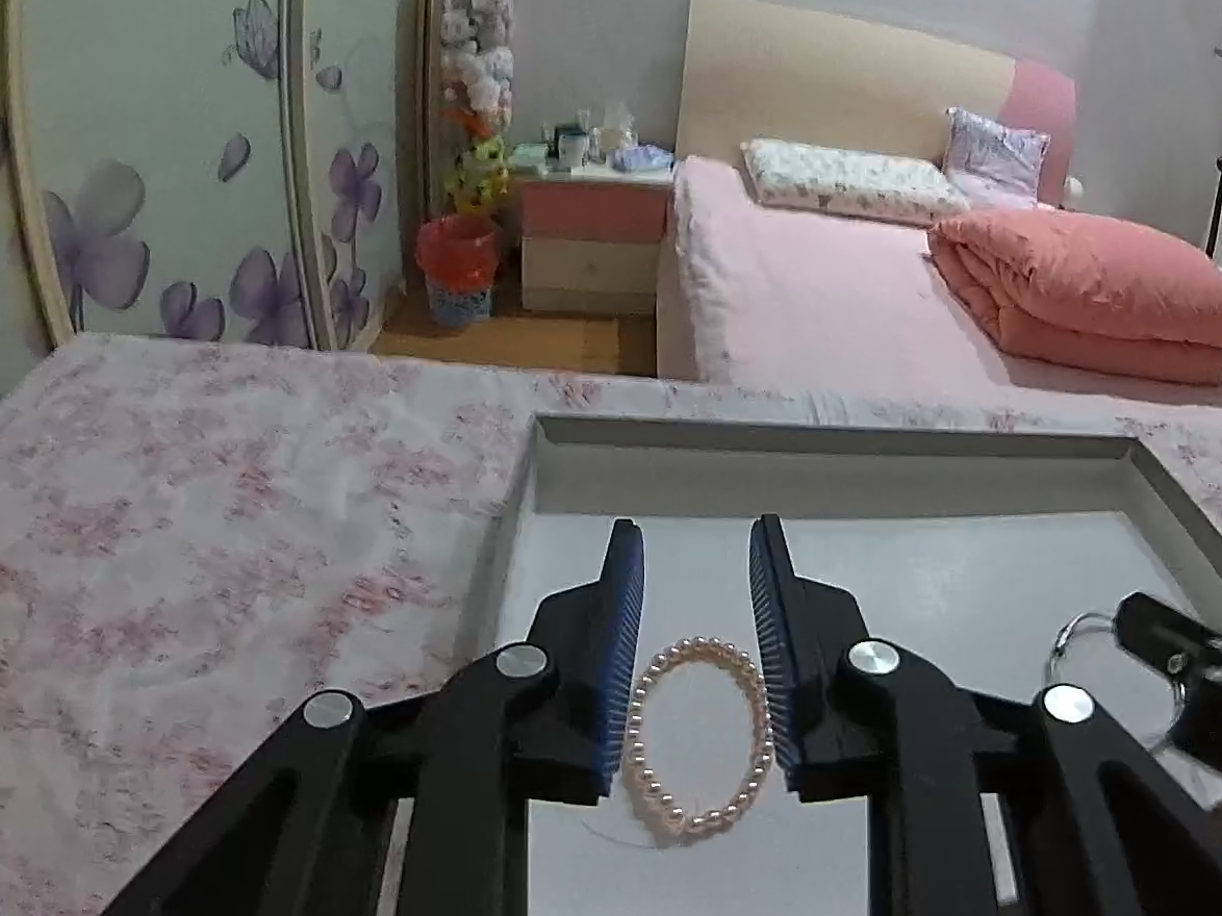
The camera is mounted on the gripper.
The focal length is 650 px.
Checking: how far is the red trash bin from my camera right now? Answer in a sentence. From the lens, the red trash bin is about 176.6 cm away.
